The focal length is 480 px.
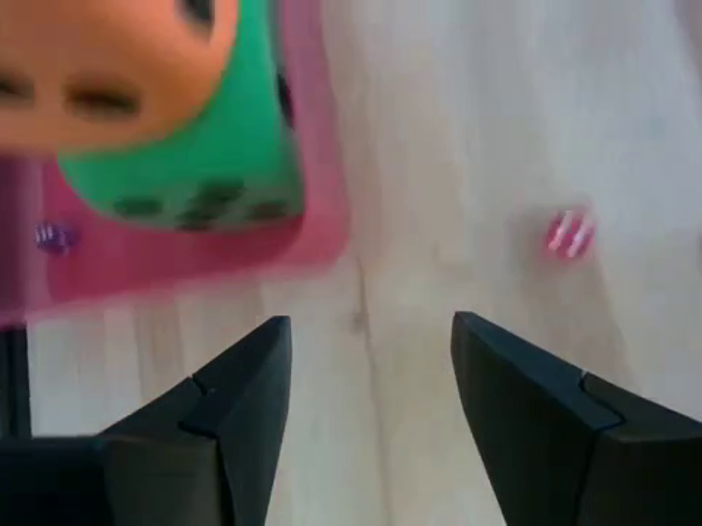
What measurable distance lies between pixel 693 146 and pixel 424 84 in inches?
3.89

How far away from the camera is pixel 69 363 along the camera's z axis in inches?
9.28

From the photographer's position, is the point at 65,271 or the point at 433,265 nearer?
the point at 433,265

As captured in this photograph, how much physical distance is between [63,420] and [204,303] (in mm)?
99

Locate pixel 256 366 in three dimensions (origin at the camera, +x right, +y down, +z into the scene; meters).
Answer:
(-0.016, 0.017, 0.078)

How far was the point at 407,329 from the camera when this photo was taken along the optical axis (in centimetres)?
18.8

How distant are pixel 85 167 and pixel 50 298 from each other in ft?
0.434

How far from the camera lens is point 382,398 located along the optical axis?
0.187 meters

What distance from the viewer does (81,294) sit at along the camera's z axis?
0.237 m

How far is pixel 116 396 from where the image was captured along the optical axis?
22.4 centimetres

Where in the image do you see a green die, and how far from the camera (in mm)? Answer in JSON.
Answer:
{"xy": [193, 161], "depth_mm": 134}

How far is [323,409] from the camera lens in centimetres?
19.4

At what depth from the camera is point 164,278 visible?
0.735ft

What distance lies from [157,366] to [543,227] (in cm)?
17.8

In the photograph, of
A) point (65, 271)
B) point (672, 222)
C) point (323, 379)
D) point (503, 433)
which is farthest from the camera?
point (65, 271)

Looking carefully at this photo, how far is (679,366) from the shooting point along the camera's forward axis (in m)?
0.160

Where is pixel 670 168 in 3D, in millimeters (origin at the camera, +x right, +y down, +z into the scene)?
(111, -33, 167)

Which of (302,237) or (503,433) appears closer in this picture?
(503,433)

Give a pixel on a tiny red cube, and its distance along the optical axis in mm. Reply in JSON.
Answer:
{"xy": [569, 233], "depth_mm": 174}
